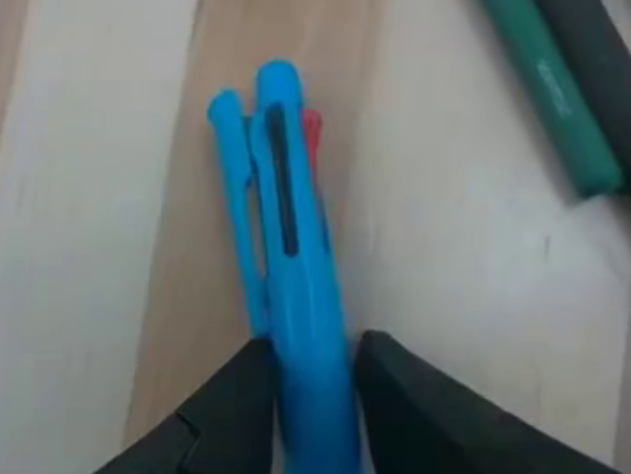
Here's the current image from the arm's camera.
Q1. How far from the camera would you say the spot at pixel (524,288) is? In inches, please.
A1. Approximately 4.0 in.

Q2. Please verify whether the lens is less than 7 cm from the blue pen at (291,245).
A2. no

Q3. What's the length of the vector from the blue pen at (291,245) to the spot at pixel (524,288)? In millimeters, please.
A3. 40 mm or so.

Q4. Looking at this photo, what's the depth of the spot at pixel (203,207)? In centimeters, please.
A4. Somewhere near 10.3 cm.

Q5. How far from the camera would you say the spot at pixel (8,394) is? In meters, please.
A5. Depth: 0.099 m.

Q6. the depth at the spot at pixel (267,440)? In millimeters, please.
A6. 87 mm from the camera.

